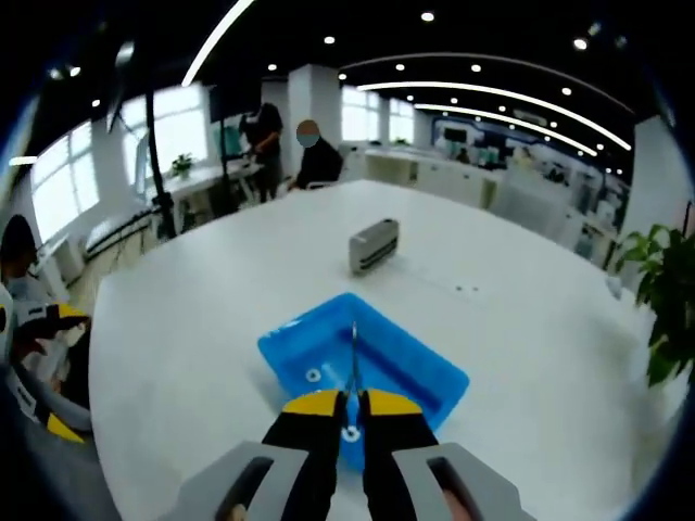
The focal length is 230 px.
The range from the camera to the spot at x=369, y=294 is 0.35 m.
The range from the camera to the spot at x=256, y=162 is 1.96 m.
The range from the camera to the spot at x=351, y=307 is 0.27 m.
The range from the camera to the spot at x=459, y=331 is 0.29 m.
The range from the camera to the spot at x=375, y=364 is 0.25 m.
